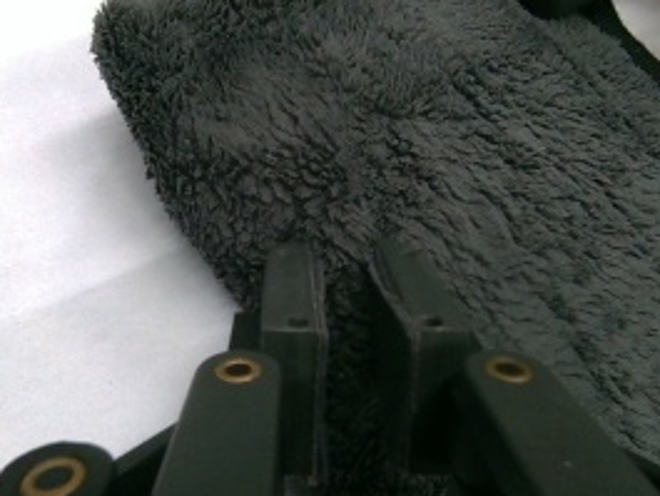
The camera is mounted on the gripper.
(1) closest to cam between the point at (115, 185) and the point at (8, 432)? Answer in a sentence.
Solution: Measured from the camera, the closer of the point at (115, 185) and the point at (8, 432) is the point at (8, 432).
(2) closest to cam between the point at (389, 21) and the point at (409, 178)? Answer in a sentence.
Solution: Measured from the camera, the closer of the point at (389, 21) and the point at (409, 178) is the point at (409, 178).
(3) closest to cam between the point at (357, 230) and the point at (491, 98)? Answer in a sentence.
Solution: Measured from the camera, the closer of the point at (357, 230) and the point at (491, 98) is the point at (357, 230).
(4) How far from the camera would you say the point at (638, 372) is? Answer in a sentence.
Solution: Along the camera's viewing axis, the point at (638, 372) is 105 millimetres out.
(5) Could you tell me how far apart the point at (8, 432) and the point at (389, 21) really are? Answer in a sentence.
Solution: The straight-line distance between the point at (8, 432) and the point at (389, 21) is 121 millimetres.
(6) How far from the point at (357, 230) is the point at (491, 98)? Answer in a sentence.
Solution: The actual distance between the point at (491, 98) and the point at (357, 230) is close to 53 millimetres.
